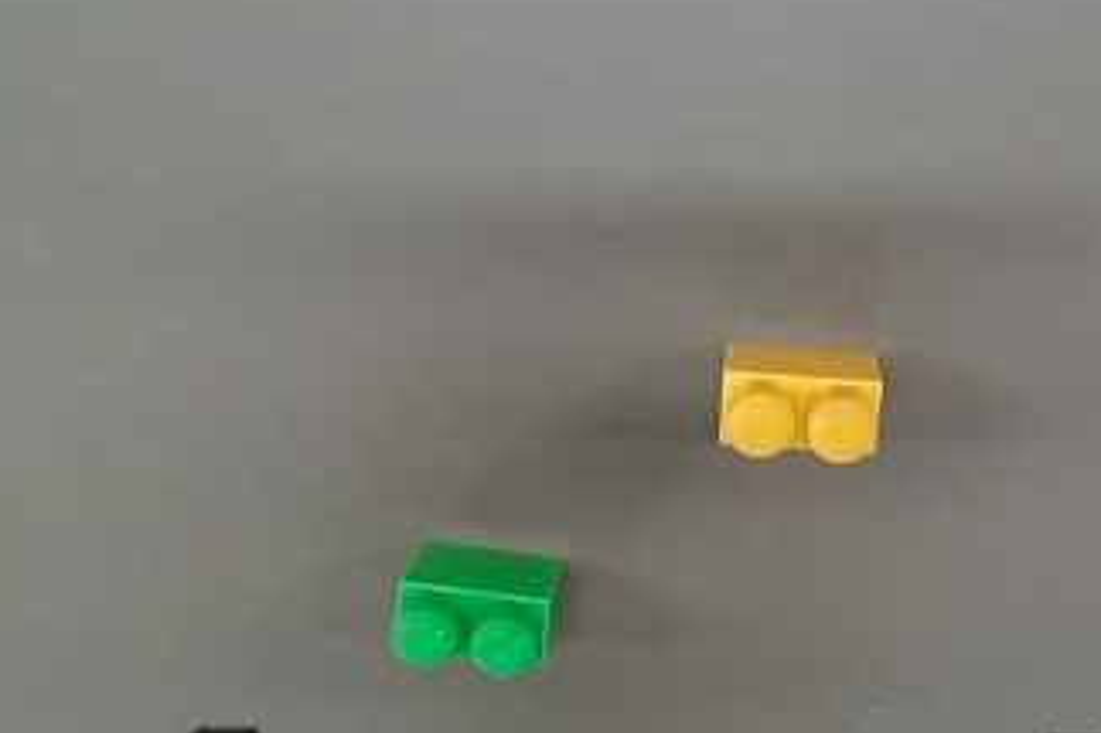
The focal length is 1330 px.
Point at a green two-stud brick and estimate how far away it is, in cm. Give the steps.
Location: (485, 605)
Edges: (396, 600), (552, 620)
Apparent span = √((552 − 396)² + (620 − 600)²) = 157 px
Actual span ≈ 6.4 cm
Depth = focal length × actual span ÷ apparent span = 1330 × 6.4 ÷ 157 = 54.2 cm
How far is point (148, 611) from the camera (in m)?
0.583
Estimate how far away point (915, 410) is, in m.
0.560
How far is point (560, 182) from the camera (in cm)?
53.7
